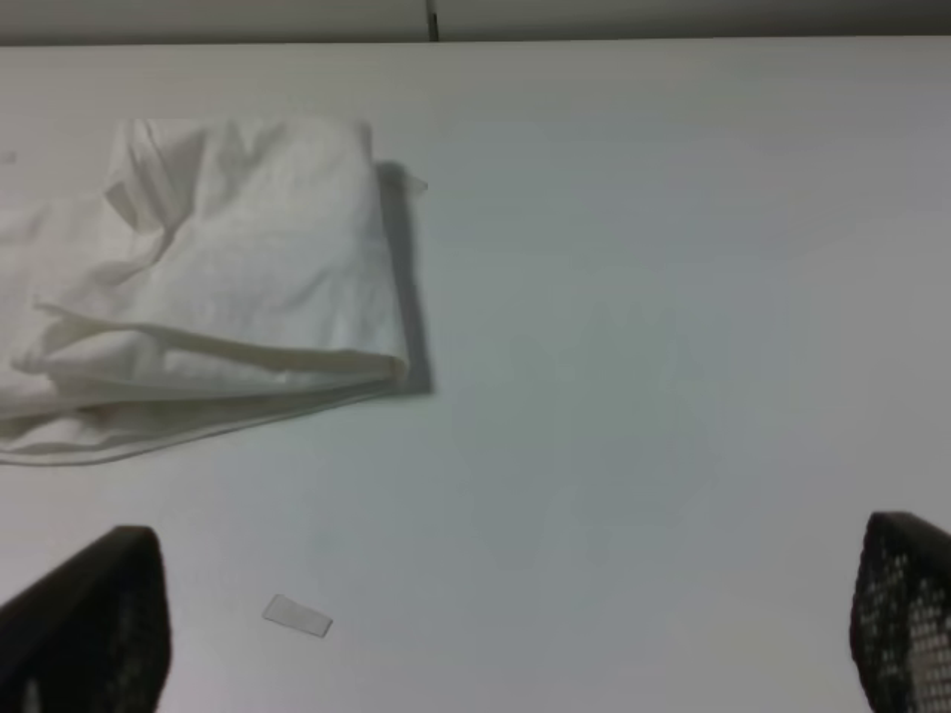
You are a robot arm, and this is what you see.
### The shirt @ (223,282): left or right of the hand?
left

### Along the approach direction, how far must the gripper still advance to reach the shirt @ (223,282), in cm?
34.2 centimeters

